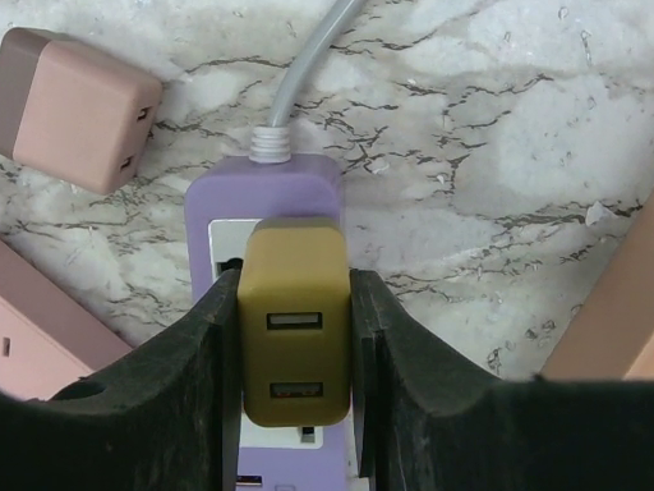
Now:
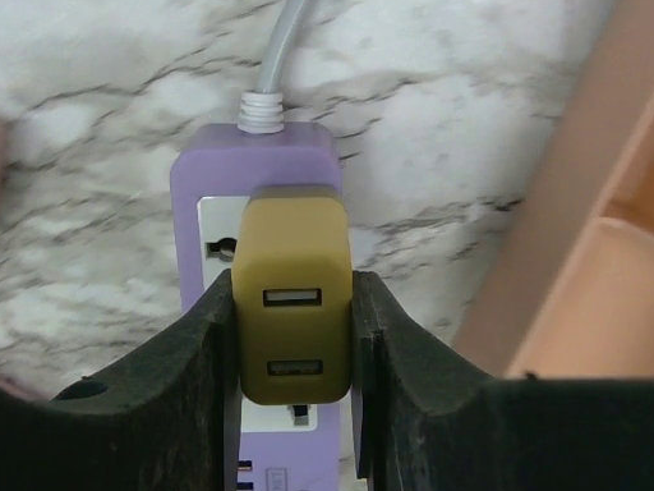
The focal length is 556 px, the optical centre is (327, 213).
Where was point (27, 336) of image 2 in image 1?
[142, 292]
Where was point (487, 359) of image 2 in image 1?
[602, 359]
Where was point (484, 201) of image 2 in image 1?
[605, 204]
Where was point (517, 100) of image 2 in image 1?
[651, 105]
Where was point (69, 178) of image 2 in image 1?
[210, 140]
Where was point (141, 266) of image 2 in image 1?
hidden
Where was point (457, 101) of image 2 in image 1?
[590, 101]
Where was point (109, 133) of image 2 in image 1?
[253, 101]
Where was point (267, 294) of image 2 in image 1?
moved
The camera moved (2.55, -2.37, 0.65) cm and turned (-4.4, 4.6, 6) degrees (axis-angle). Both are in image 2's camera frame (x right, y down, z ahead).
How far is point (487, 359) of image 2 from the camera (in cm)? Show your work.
Same point in image 1: (602, 359)
Lens distortion: small
Without the rotation = (602, 359) rotated by (4.4, -4.6, -6) degrees = (556, 284)
Disparity in y = 284 - 359 = -75 px
Pixels from centre = 284 - 213 = 71 px
Depth = (focal length * move down - pixels from centre * move ahead) / disparity = (556 * (-2.37) - 71 * 0.65) / (-75) = (-1317.72 - 46.15) / (-75) = -1363.87 / (-75) = 18.2 cm
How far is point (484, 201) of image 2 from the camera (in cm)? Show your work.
Same point in image 1: (605, 204)
Lens distortion: small
Without the rotation = (605, 204) rotated by (4.4, -4.6, -6) degrees = (548, 136)
Disparity in y = 136 - 201 = -65 px
Pixels from centre = 136 - 213 = -77 px
Depth = (focal length * move down - pixels from centre * move ahead) / disparity = (556 * (-2.37) - (-77) * 0.65) / (-65) = (-1317.72 - (-50.05)) / (-65) = -1267.67 / (-65) = 19.5 cm
